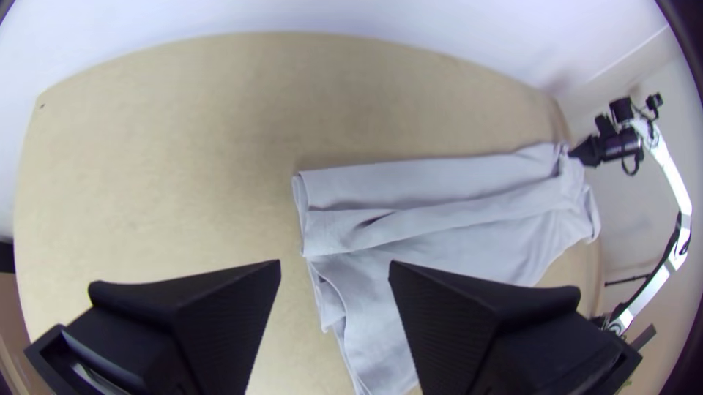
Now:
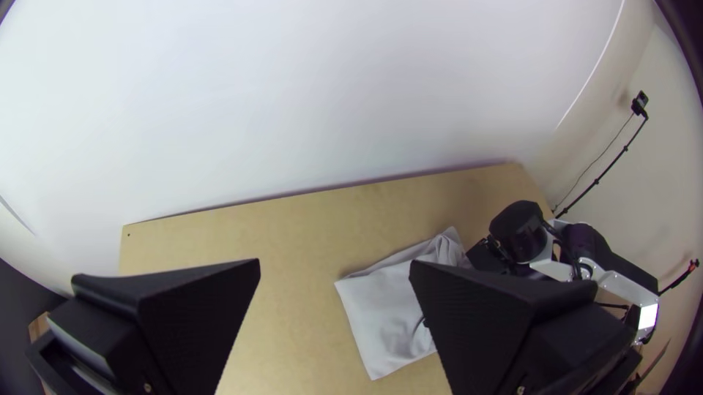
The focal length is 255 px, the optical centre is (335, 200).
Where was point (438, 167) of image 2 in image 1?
[500, 67]
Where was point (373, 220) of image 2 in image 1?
[459, 97]
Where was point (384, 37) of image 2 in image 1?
out of view
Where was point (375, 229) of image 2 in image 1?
[464, 109]
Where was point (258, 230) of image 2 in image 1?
[288, 69]
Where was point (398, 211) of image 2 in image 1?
[481, 97]
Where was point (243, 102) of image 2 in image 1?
out of view
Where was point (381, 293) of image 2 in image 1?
[489, 205]
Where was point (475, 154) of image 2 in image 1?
[531, 69]
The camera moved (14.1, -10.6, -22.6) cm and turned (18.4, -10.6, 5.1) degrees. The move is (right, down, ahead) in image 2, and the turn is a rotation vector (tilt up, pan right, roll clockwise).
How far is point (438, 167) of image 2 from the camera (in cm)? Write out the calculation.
In image 1: (500, 67)
Lens distortion: too large to triangulate
Depth ≈ 64.7 cm
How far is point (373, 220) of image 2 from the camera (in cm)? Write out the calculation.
In image 1: (459, 97)
Lens distortion: too large to triangulate
Depth ≈ 52.5 cm
